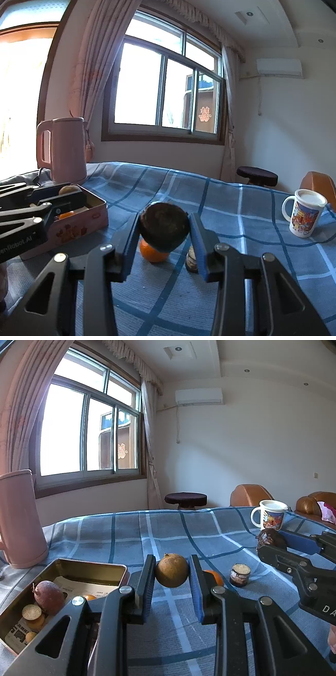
| more distant: the round tan-brown fruit @ (x=171, y=574) or the purple fruit @ (x=47, y=597) | purple fruit |
| pixel (x=216, y=489) distance from viewpoint (centimeters) | 250.7 |
| depth reading for pixel (x=144, y=619) (centimeters) | 6.4 |
| the open metal tin @ (x=91, y=569) camera depth (centimeters) | 23.1 |
| real distance the open metal tin @ (x=91, y=569) to the printed mug @ (x=270, y=514) (centimeters) | 47.9 |
| the printed mug @ (x=270, y=514) observed depth (centimeters) | 40.6 |
| viewer distance to pixel (x=275, y=419) (centimeters) | 187.6 |
